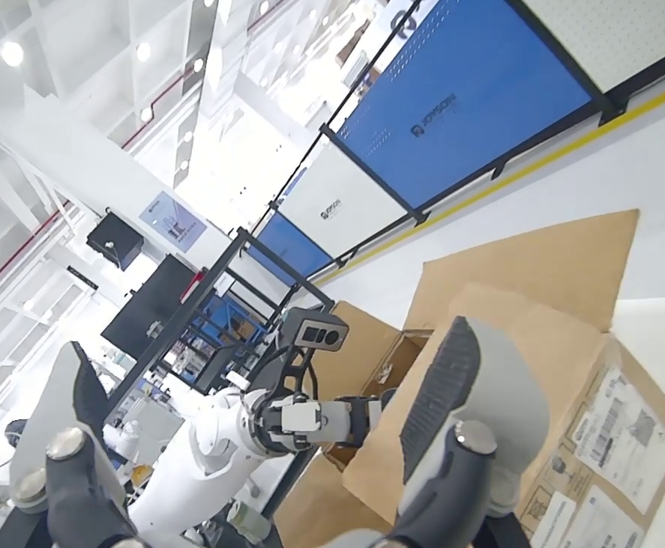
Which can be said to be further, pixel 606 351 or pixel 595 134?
pixel 595 134

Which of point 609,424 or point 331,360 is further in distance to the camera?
point 331,360

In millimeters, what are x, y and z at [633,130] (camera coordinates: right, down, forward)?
(1434, -682, 1886)

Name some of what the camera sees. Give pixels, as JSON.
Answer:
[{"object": "box", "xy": [556, 435]}]

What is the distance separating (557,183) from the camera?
2.122 m

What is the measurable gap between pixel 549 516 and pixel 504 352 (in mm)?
294

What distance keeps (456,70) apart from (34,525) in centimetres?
278.0

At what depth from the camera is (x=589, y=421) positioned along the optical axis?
311 millimetres

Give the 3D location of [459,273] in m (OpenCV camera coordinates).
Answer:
(0.168, 0.003, 0.519)

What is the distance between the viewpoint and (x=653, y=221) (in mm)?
1390

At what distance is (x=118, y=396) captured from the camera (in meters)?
0.772

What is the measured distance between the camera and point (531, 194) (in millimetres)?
2246

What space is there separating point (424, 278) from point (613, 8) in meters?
2.109

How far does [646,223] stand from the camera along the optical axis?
140.8 centimetres

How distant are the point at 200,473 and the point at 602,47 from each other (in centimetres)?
257.0

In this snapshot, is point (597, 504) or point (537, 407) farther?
point (597, 504)

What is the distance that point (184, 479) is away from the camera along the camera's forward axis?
1.439 ft

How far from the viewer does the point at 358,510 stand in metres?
0.377
